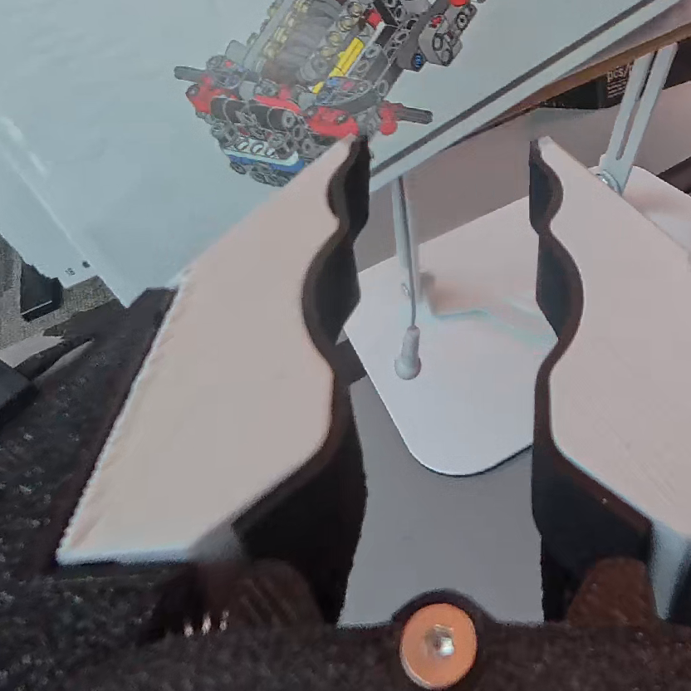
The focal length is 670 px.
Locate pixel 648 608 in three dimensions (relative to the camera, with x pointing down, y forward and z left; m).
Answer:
(0.022, 0.059, -0.027)

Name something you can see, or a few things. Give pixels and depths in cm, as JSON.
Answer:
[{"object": "white stand", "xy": [463, 411], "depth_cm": 32.8}]

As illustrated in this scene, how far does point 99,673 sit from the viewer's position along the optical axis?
0.062 m

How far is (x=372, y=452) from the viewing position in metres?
0.334

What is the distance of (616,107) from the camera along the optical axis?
0.486m

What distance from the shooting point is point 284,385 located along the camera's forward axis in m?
0.084

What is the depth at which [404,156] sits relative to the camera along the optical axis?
0.603 feet

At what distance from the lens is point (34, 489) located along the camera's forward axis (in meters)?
0.078

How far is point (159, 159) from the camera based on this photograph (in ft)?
0.643

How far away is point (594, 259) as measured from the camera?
0.093 m
